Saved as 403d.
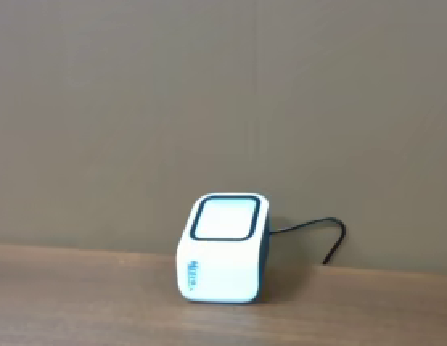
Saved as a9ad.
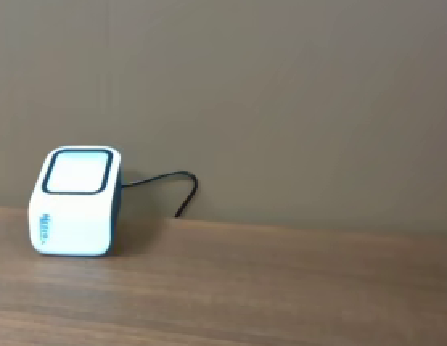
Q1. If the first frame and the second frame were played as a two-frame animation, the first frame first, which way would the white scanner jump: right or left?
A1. left

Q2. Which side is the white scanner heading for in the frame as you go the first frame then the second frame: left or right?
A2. left

